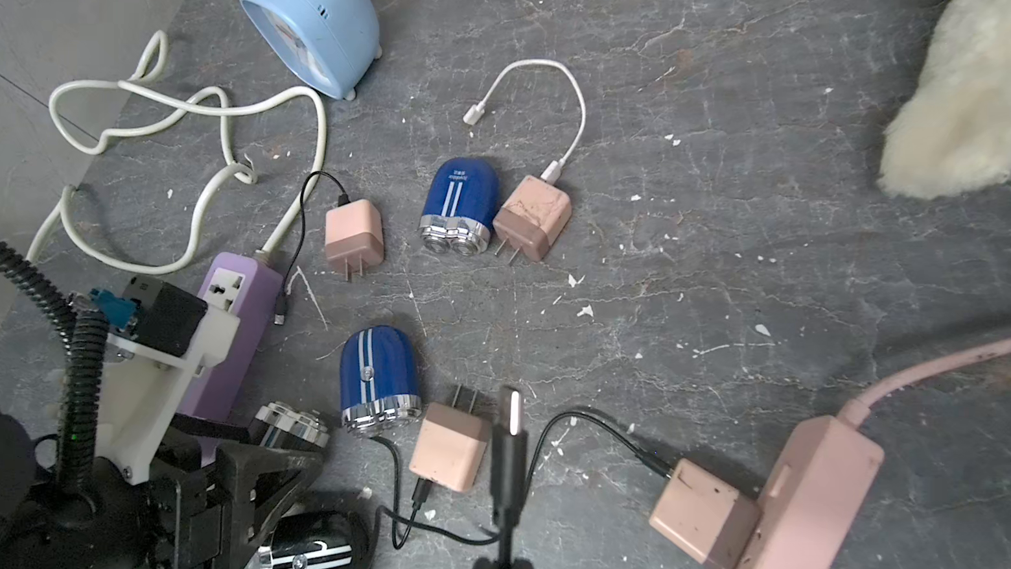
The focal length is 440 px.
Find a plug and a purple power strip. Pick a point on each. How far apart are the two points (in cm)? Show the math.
Plug: at (531, 220), depth ≈ 31.1 cm
Purple power strip: at (250, 298), depth ≈ 35.0 cm
Gap in the image plane ≈ 22.9 cm
Depth gap = 35.0 - 31.1 = 3.9 cm
Total distance = √(gap in the image plane² + depth gap²) = √(22.9² + 3.9²) = 23.2 cm
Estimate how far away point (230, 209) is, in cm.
42.2
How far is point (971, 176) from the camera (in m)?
0.23
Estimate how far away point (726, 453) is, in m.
0.26
